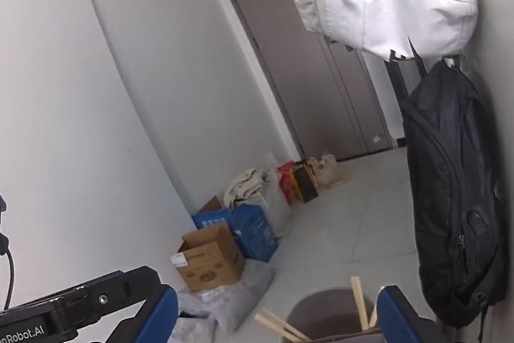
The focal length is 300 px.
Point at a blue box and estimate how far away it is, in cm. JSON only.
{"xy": [247, 222], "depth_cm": 148.7}
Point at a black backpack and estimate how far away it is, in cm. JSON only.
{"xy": [448, 126], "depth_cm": 34.2}
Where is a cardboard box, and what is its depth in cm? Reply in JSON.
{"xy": [208, 259], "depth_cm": 124.7}
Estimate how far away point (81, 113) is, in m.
1.026
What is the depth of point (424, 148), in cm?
36.9
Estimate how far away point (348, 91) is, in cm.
227.5
